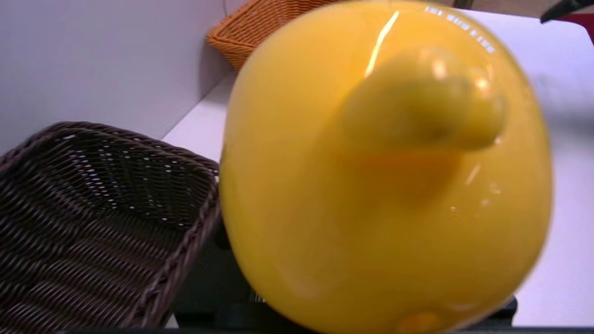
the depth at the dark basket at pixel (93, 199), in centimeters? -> approx. 32.0 cm
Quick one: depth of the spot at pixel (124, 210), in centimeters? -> approx. 32.7 cm
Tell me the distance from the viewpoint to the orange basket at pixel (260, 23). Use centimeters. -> approx. 54.1 cm
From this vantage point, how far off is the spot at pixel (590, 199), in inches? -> approx. 13.2 in
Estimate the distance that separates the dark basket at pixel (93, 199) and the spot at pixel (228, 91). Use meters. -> approx. 0.259 m
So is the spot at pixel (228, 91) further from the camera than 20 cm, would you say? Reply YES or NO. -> YES
